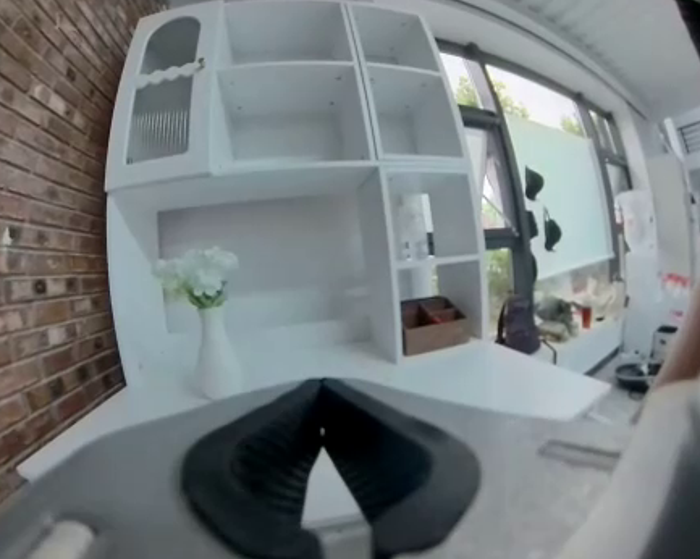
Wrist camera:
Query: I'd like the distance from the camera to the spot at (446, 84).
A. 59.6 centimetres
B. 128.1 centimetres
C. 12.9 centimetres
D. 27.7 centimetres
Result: A
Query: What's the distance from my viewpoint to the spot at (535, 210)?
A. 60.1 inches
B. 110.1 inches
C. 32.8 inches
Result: A
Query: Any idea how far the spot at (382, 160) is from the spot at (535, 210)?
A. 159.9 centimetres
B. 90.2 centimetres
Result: A
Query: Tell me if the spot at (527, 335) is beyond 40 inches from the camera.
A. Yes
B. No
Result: A
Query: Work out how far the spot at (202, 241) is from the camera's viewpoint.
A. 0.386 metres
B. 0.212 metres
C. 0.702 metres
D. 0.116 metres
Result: C
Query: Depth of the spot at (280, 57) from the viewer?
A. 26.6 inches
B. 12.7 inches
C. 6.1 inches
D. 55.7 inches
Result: A
